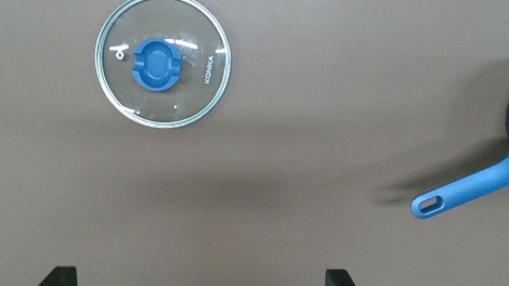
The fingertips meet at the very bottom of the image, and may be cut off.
Prompt: what's the forward distance to the blue knob from the fingertips along the tool axis
No need to be exact. Spell it out.
Response: thirty-four centimetres

Prompt: Is the blue knob positioned to the left or right of the gripper in this frame?
Response: left

Prompt: How far above or below the gripper's pointing line does the blue knob sit in the in-hand camera? No need to be exact. Spell it out.
Response: up by eleven centimetres

